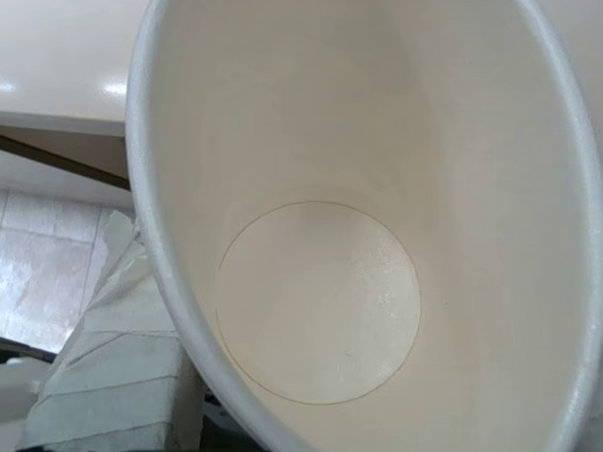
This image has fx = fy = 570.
- Could you figure out which of the spot at (x=32, y=300) and the spot at (x=122, y=17) is farther away?
- the spot at (x=32, y=300)
- is the spot at (x=51, y=300) nearer to camera compared to the spot at (x=35, y=97)
Yes or no?
- no
- Estimate depth: the spot at (x=68, y=85). (in inches)
- about 17.0 in
